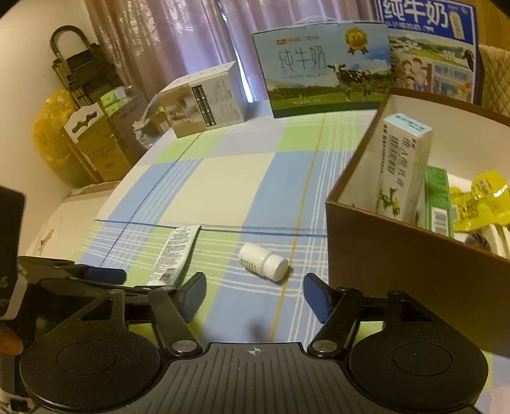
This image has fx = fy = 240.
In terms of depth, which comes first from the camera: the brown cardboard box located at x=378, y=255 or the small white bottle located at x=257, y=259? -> The brown cardboard box is nearer.
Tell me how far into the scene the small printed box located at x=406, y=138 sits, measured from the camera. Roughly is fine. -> Somewhere near 15 cm.
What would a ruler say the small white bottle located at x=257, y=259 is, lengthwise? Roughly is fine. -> Around 5 cm long.
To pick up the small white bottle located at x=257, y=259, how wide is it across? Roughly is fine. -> It measures about 3 cm.
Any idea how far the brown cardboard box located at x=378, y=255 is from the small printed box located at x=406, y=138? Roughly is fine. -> They're about 10 cm apart.
